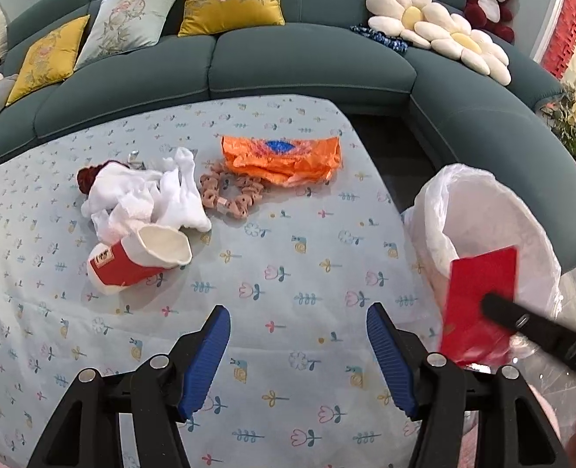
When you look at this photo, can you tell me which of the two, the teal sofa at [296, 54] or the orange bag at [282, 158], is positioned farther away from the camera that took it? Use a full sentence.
Of the two, the teal sofa at [296, 54] and the orange bag at [282, 158], the farther is the teal sofa.
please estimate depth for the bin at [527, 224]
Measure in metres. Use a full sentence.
Seen from the camera, the bin at [527, 224] lies at a depth of 0.293 m.
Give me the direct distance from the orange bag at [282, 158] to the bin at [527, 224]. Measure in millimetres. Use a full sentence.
distance from the orange bag at [282, 158] to the bin at [527, 224] is roughly 384 mm
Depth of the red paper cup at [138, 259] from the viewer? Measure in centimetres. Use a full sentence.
Relative to the camera, the red paper cup at [138, 259] sits at a depth of 18.1 cm.
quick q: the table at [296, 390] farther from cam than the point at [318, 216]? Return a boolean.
False
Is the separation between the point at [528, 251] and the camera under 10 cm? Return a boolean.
False
